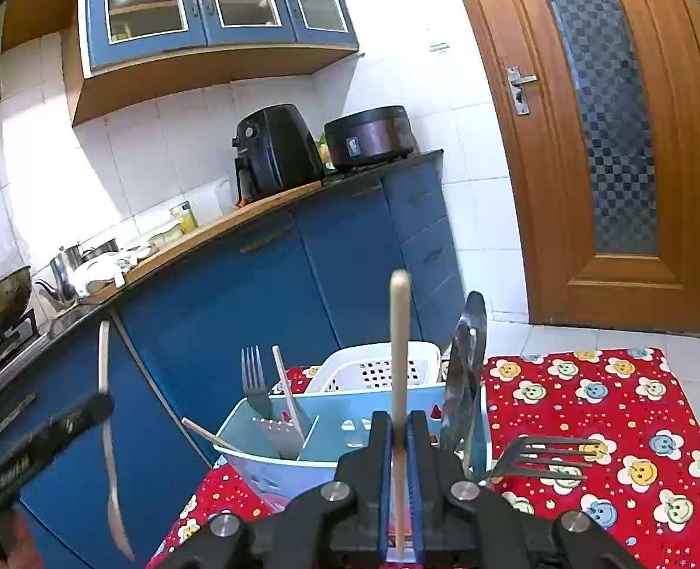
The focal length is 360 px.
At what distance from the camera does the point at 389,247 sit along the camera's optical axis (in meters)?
1.147

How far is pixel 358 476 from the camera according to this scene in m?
0.082

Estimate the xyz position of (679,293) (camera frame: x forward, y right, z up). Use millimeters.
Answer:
(911, 1203, 15)

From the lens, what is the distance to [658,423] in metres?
0.237

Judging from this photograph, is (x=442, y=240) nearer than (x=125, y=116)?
No

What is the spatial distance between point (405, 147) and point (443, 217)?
349mm

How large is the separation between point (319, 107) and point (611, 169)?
130.2 centimetres

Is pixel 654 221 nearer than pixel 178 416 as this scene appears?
No

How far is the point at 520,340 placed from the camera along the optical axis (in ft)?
4.449

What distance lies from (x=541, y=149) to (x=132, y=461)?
1.472m

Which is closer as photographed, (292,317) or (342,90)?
(292,317)

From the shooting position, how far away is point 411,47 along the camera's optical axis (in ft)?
3.965

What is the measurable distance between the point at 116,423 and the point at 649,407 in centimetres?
81.0

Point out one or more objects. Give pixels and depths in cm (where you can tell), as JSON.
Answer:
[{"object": "dark fork", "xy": [547, 455]}, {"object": "red flowered cloth", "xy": [628, 510], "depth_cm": 17.9}, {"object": "thin wooden stick", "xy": [399, 335]}, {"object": "wooden door", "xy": [599, 130], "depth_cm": 92.3}, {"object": "white slotted basket", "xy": [377, 370], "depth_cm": 40.5}, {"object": "light blue utensil caddy", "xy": [348, 428], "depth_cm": 25.9}]

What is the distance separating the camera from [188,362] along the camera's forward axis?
0.653 metres

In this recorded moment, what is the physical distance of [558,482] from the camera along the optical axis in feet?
0.786

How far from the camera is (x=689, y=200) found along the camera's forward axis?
0.783 meters

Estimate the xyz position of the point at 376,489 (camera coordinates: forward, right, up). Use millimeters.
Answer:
(76, 5, -49)
